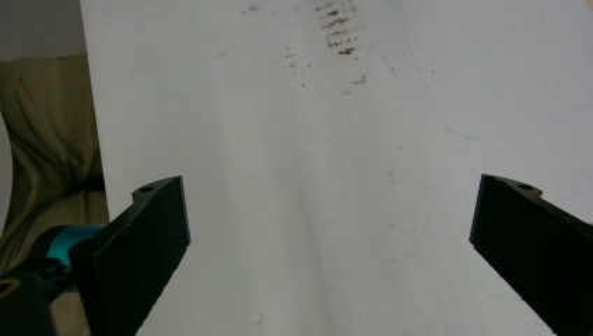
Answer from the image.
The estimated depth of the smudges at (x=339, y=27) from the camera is 11.9 inches.
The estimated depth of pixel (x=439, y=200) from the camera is 10.2 inches.
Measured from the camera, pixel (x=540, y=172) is 10.6 inches away.
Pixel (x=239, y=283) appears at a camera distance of 9.4 inches.
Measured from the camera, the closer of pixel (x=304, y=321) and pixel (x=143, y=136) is pixel (x=304, y=321).
